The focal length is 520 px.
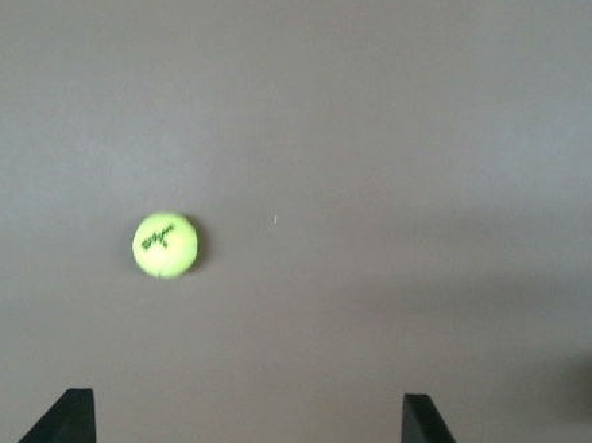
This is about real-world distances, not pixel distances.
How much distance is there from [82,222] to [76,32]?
0.710 ft

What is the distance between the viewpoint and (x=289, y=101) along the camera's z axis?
59.1cm

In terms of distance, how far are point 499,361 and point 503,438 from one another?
92 millimetres

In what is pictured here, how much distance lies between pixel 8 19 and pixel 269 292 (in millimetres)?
432

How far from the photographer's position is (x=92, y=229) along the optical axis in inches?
23.52

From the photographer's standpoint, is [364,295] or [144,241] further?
[364,295]

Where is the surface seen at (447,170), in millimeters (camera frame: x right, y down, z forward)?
(170, -58, 595)

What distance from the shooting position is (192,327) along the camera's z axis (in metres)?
0.604

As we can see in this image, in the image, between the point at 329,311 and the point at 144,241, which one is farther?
the point at 329,311

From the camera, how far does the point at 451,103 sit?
591 mm

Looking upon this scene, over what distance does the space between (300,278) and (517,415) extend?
0.301m

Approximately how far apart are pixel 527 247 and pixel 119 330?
1.579ft

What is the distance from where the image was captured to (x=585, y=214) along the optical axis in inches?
23.59

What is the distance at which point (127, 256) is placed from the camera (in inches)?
23.60

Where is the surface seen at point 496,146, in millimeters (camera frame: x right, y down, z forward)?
(226, -85, 594)

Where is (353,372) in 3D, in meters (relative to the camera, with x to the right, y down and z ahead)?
(0.067, 0.176, 0.608)

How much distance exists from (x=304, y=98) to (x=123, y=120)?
8.16 inches

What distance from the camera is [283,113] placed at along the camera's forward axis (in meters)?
0.591

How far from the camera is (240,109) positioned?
591 millimetres

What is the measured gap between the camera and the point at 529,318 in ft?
1.986
